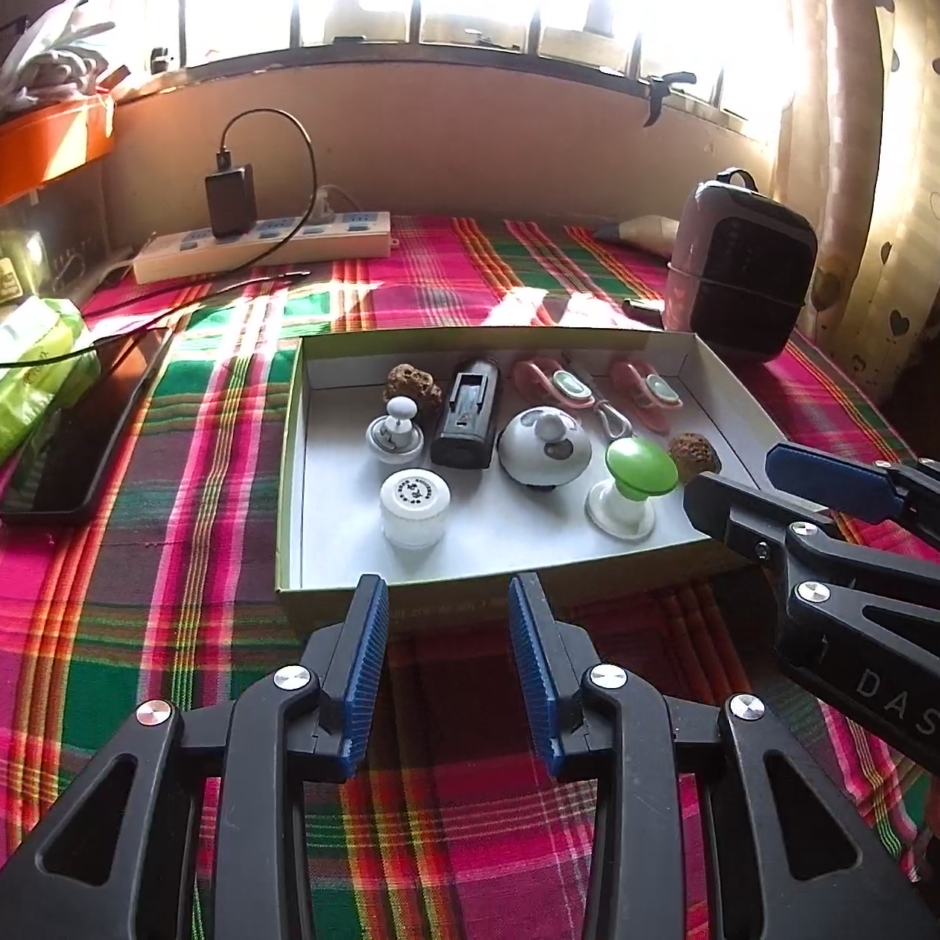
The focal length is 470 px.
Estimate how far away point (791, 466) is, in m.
0.135
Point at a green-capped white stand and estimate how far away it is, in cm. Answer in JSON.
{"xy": [638, 464], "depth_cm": 18.0}
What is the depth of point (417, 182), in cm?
48.8
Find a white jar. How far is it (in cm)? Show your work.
Pixel: (415, 507)
Opposite edges: (414, 469), (414, 552)
Span in the image = 552 - 469 = 83 px
Real span ~ 3.3 cm
Distance from the camera = focal length * real span / span in the image = 470 * 3.3 / 83 = 18.7 cm
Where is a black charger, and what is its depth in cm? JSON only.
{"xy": [467, 411], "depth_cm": 21.3}
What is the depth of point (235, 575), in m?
0.169
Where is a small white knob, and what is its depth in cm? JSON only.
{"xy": [399, 426], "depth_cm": 20.3}
